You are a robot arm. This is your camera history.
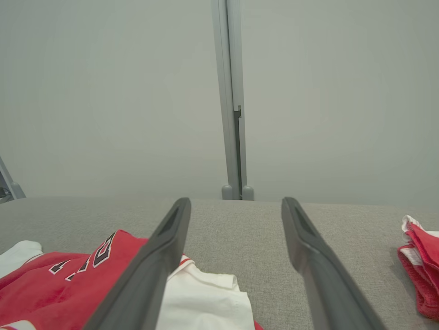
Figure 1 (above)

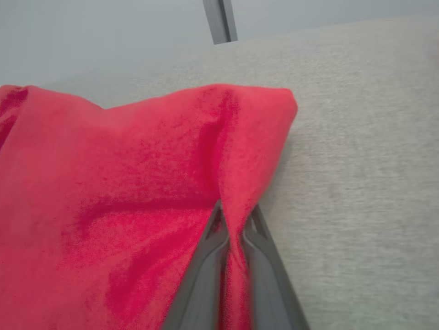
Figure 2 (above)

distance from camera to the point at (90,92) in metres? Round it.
0.28
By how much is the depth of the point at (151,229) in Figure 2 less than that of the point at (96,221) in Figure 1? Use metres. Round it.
0.31
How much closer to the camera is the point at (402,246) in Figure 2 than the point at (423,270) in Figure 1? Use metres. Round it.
0.12
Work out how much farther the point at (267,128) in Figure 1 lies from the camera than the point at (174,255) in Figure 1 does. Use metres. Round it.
0.60
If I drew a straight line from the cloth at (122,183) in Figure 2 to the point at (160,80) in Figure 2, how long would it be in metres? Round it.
0.16
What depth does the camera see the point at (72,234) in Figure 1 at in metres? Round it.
0.38
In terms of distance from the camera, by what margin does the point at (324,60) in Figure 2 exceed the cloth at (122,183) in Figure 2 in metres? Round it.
0.09
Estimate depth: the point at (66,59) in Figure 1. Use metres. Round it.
0.75
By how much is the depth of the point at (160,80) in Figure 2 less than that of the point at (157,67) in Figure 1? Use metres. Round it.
0.45
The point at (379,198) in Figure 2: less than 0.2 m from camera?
yes
